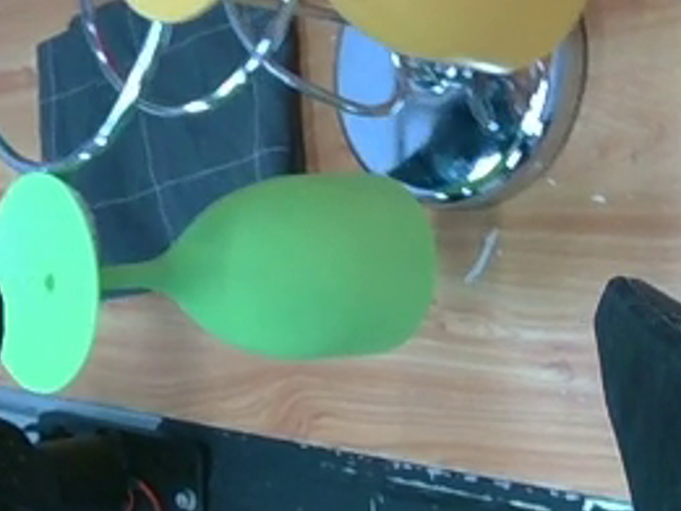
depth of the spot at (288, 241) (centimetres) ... 39.2
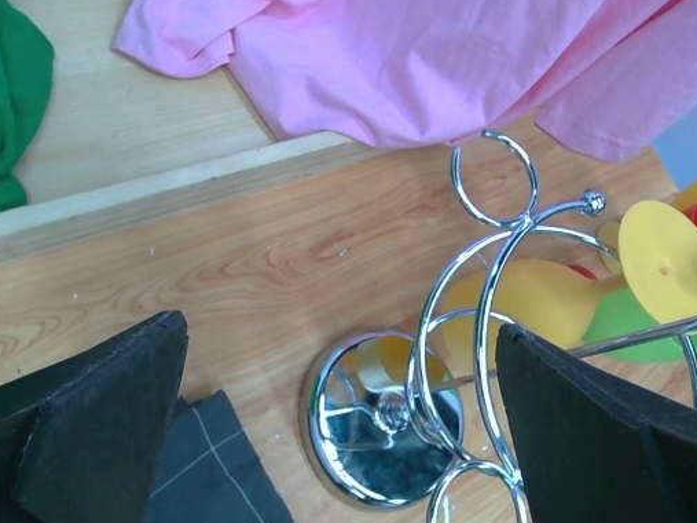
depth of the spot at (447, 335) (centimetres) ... 41.7
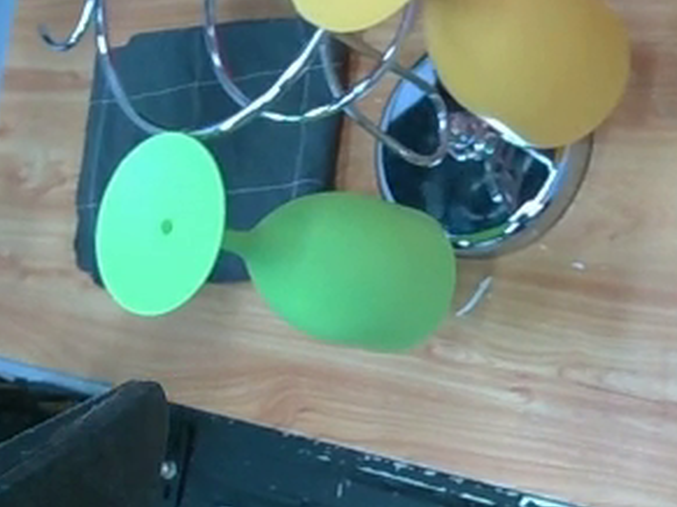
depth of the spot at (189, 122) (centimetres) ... 69.8
